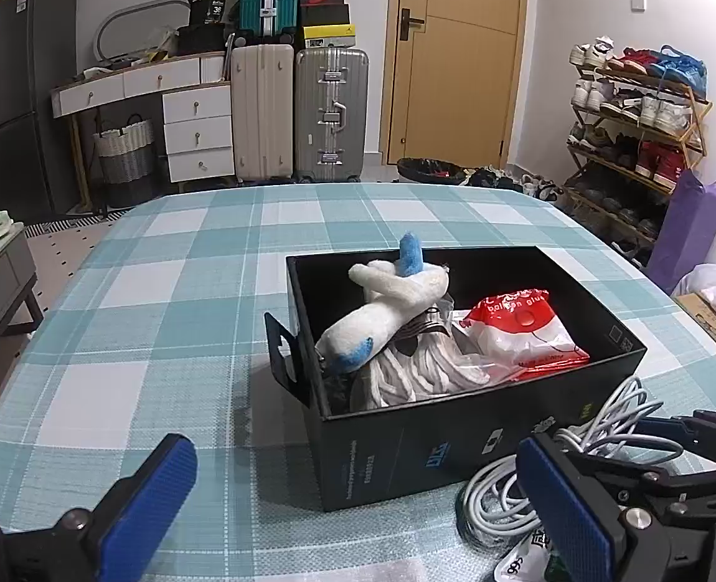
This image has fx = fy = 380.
(1) Compute the depth of the black box at (423,447) in camera coordinates. It may not be in the frame, in which case answer "can't see it".
Solution: 5.7in
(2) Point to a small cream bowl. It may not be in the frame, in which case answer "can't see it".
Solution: can't see it
(3) Locate the tablecloth and estimate the distance from the camera (inches). It may not be in the frame, in which case answer "can't see it".
Solution: (142,285), 12.5in
(4) In this photo, does the spot at (213,424) lie less than 10in from the point the shot was taken from? (Y/N)
Solution: Y
(5) How far away does the spot at (264,457) sit from the point where this was shot?
Solution: 7.3in
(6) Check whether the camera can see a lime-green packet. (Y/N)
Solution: N
(7) Locate a shoe rack with one point. It may not be in the frame, in which case answer "can't see it".
Solution: (640,129)
